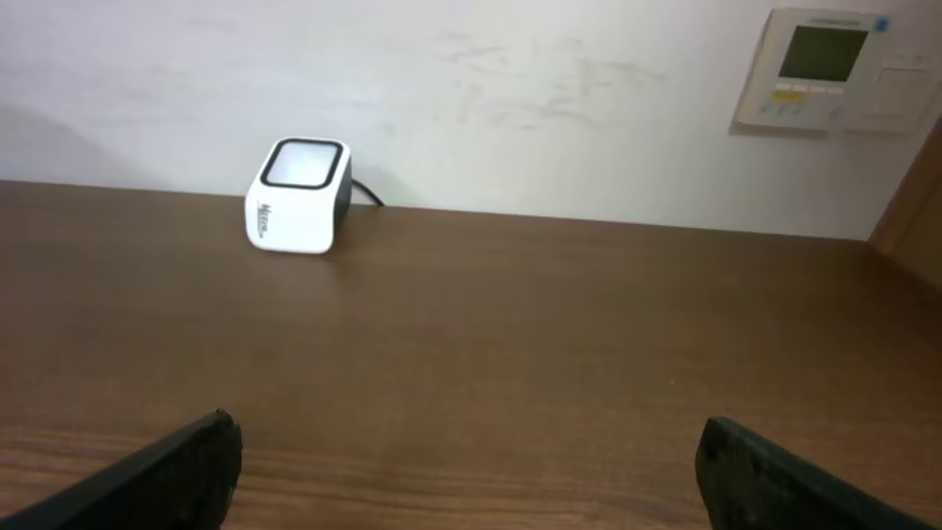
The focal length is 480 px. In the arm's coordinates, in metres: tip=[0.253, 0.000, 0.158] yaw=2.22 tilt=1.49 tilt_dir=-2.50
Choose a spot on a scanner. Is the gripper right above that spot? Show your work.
Scanner: at (299, 195)
Spot straight below the gripper: below the picture
Error right in the picture ≈ -0.163 m
Error up in the picture ≈ 0.384 m
Picture right, in the arm's axes = (cos(yaw), sin(yaw)) = (cos(2.22), sin(2.22)) = (-0.605, 0.797)
Picture up, in the arm's axes = (-sin(yaw), cos(yaw)) = (-0.797, -0.605)
Move = error right × picture right + error up × picture up = -0.163 × (-0.605, 0.797) + 0.384 × (-0.797, -0.605) = (-0.207, -0.362) m
New position = tip + move = (0.253, 0.000) + (-0.207, -0.362) = (0.046, -0.362) m
Length of the move = √((-0.207)² + (-0.362)²) = 0.417 m
Lined up (within 0.02 m)? 0.417 ≥ 0.02, so no
